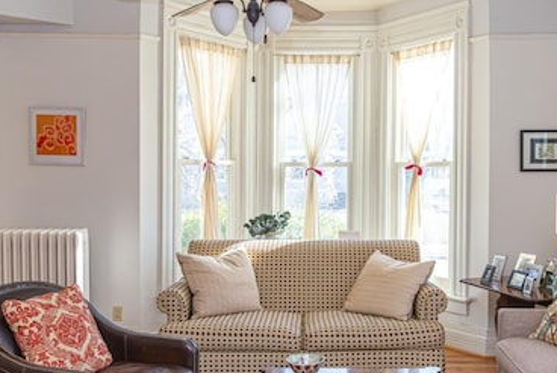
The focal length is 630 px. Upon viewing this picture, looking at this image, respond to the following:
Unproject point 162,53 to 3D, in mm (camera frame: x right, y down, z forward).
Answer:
(-869, -1001, 4899)

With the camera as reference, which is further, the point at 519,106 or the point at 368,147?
the point at 368,147

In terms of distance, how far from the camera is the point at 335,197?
18.2ft

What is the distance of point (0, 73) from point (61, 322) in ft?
8.37

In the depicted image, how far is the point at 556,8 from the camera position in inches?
175

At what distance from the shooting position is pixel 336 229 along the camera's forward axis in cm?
554

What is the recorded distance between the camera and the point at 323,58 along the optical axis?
5.53m

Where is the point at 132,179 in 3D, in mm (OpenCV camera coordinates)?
(-1062, -48, 4738)

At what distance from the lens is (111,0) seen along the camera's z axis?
4774 mm

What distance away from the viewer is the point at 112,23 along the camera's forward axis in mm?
4769

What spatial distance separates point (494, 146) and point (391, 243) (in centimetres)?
109

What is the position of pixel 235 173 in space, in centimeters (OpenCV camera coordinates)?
(-37, -11, 552)

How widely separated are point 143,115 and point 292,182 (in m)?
1.48

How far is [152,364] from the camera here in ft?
10.1

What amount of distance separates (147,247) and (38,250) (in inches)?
29.4

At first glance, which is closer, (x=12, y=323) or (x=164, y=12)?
(x=12, y=323)

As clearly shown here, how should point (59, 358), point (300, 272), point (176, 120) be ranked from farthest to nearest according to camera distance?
point (176, 120) > point (300, 272) > point (59, 358)

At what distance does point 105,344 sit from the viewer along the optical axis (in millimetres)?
3123

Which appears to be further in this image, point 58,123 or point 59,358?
point 58,123

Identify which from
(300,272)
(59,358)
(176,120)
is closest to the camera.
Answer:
(59,358)

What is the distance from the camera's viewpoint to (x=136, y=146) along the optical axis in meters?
4.74

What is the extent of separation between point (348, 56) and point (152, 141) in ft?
6.10

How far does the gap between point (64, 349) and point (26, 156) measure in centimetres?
230
